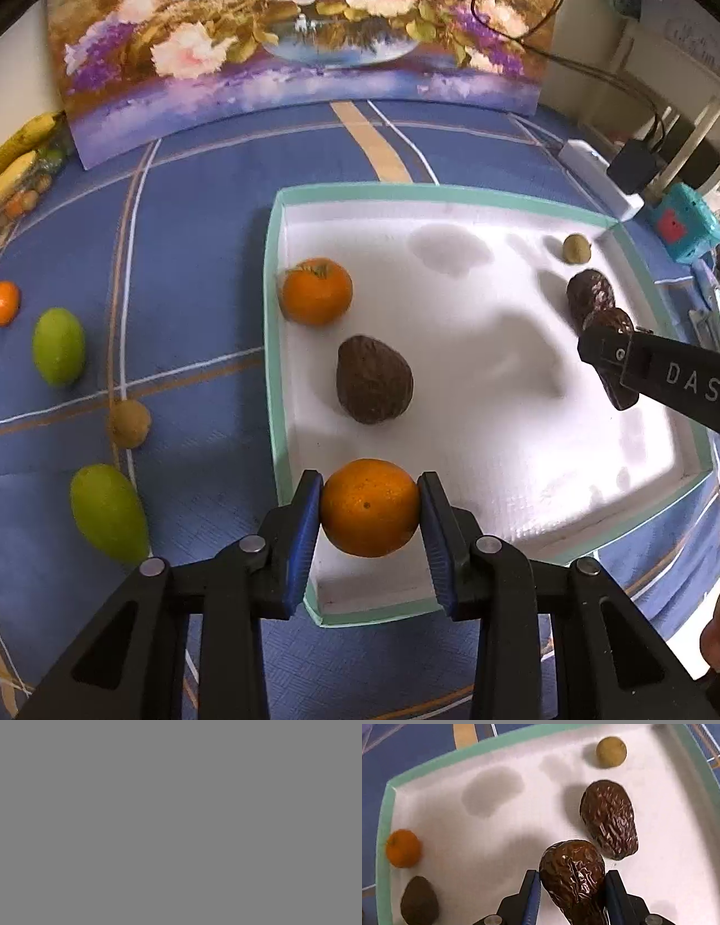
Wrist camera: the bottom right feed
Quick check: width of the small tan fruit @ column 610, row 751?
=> 2.5 cm.
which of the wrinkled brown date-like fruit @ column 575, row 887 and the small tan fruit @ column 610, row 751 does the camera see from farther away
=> The small tan fruit.
